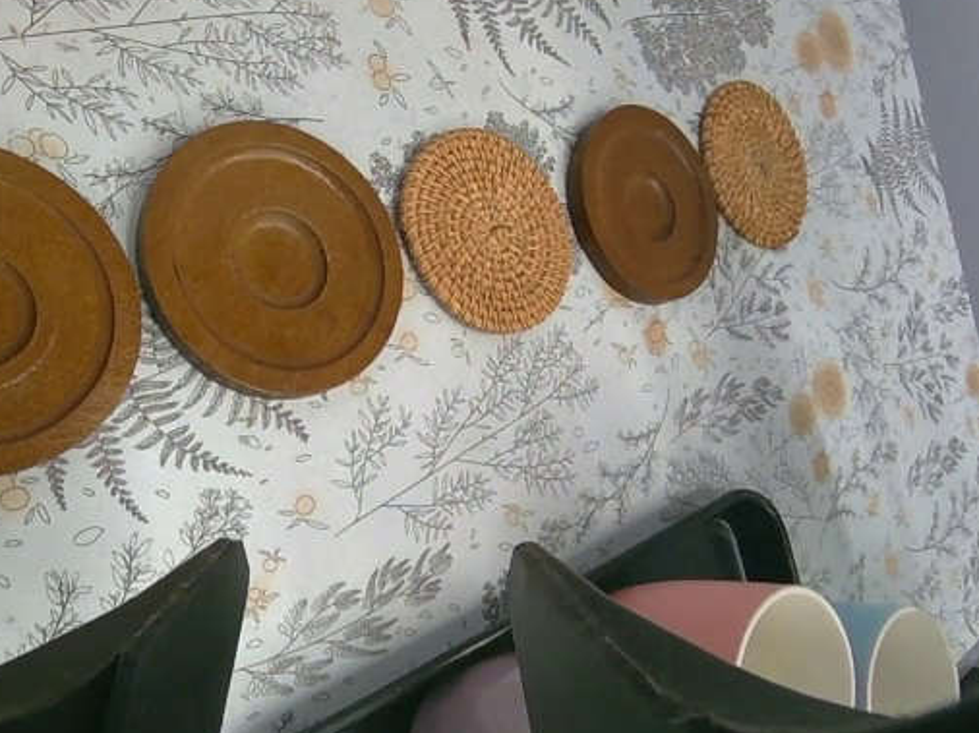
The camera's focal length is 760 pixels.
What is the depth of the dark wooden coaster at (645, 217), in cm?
41.4
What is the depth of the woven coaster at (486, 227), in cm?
35.3
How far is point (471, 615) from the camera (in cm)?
34.1
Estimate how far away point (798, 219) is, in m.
0.492
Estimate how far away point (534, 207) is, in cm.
37.1
